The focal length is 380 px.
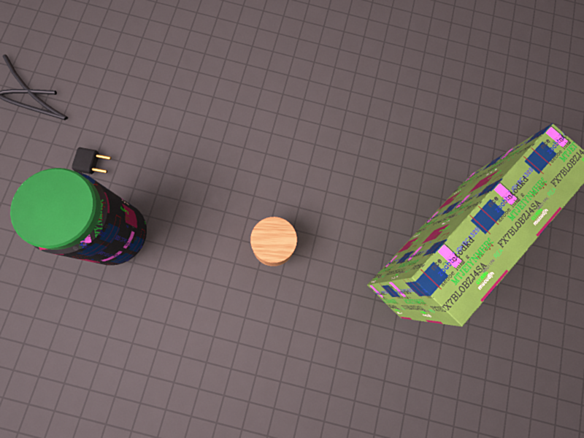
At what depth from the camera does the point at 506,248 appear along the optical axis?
1.146ft

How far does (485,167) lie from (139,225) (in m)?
0.44

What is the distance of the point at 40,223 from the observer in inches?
13.78

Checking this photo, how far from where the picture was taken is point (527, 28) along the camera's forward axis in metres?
0.59

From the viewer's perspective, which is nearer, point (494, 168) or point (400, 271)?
point (400, 271)

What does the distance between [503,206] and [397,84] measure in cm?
28.0

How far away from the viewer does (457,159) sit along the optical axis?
1.781ft

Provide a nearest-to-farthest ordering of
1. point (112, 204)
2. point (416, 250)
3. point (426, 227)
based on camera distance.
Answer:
point (112, 204) → point (416, 250) → point (426, 227)

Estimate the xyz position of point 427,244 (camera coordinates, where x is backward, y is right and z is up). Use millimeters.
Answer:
(-398, 140, -26)

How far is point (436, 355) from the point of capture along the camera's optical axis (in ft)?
1.59

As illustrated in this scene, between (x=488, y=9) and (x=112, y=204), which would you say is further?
(x=488, y=9)

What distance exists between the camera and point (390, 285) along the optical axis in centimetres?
41.3

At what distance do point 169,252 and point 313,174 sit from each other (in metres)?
0.22

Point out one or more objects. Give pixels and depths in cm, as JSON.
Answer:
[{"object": "jar", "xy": [77, 218], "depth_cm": 35.2}, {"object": "box", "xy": [482, 231], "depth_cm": 35.2}, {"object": "cylinder", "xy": [273, 241], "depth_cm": 45.6}]

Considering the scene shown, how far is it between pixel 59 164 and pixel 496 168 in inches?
21.31

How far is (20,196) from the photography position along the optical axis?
0.35 metres

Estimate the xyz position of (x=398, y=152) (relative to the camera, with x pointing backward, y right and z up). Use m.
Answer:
(-0.541, 0.150, 0.094)

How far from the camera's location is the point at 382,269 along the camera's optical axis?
0.50 m
